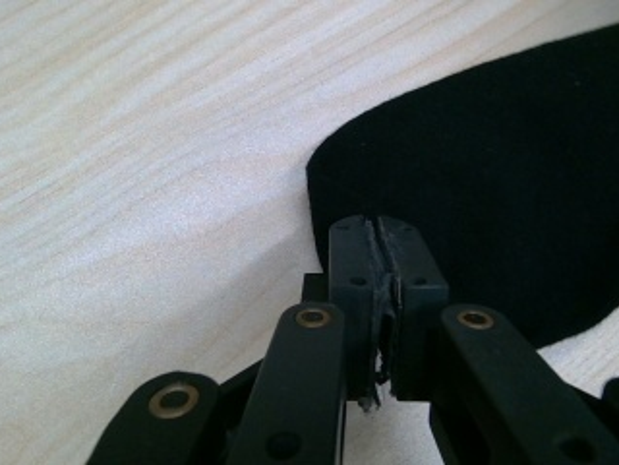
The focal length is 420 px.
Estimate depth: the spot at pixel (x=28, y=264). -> 11 centimetres.
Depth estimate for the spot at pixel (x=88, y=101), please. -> 12 centimetres.
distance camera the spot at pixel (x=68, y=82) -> 13 centimetres.
